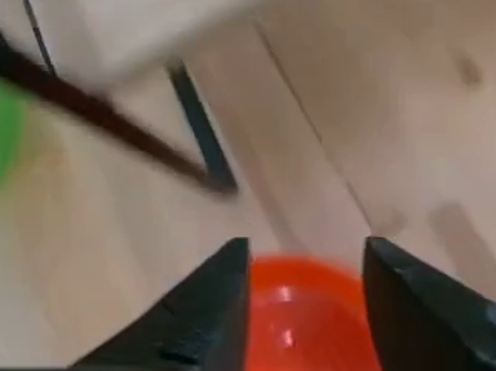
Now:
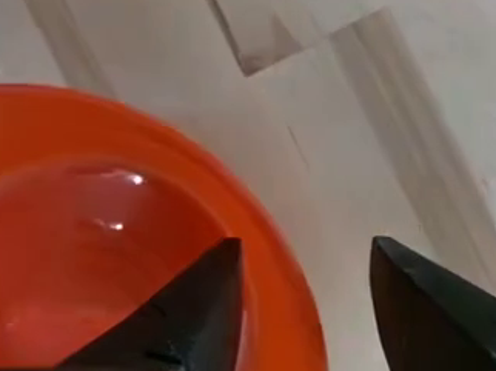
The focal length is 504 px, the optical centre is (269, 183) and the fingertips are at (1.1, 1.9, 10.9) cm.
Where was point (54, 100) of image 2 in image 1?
[270, 261]
